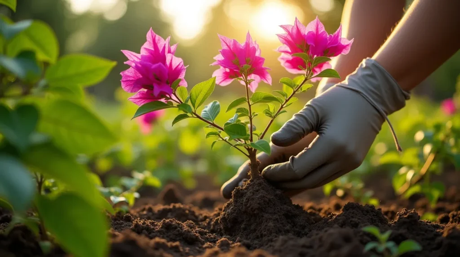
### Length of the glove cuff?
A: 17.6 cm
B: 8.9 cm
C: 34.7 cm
B

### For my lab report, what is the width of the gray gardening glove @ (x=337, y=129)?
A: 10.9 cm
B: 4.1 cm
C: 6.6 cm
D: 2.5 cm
A

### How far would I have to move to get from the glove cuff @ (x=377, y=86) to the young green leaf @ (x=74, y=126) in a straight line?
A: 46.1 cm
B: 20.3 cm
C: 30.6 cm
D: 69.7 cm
A

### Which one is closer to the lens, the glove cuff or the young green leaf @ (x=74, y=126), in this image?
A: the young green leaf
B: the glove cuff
A

